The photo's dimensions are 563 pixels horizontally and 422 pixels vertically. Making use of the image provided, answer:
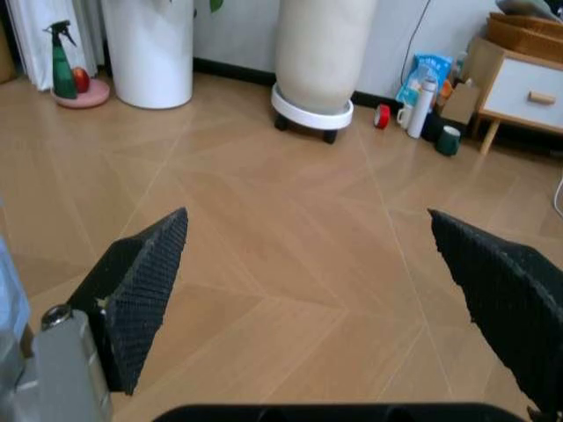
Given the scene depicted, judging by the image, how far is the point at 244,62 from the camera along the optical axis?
5.557ft

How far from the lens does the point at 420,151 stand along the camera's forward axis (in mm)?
1421

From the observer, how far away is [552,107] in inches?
53.28

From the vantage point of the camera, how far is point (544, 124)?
139.0cm

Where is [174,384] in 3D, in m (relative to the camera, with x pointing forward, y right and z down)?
(0.538, -0.199, 0.245)

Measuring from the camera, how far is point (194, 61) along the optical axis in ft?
5.516

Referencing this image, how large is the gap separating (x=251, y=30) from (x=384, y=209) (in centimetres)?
110.8

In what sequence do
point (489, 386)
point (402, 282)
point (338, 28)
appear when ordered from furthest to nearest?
1. point (338, 28)
2. point (402, 282)
3. point (489, 386)

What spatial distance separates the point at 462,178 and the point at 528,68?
493 mm

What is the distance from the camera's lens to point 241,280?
72.4 cm

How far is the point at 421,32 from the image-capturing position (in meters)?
1.555

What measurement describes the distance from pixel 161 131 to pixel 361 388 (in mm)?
1015

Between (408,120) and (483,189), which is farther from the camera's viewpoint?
(408,120)

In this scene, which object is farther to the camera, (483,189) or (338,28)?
(483,189)

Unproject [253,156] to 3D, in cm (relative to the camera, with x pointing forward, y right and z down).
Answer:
(114.3, -10.1, -17.2)

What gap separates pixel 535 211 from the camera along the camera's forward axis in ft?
3.921

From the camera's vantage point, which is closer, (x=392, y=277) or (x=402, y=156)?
(x=392, y=277)

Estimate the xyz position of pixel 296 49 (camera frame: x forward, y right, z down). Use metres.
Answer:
(1.170, 0.071, -0.506)

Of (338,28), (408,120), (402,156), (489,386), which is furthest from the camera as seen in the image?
(408,120)

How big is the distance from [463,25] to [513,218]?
876 mm

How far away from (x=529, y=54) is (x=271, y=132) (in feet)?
4.022

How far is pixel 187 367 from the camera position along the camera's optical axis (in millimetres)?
563

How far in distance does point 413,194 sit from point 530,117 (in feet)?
2.617
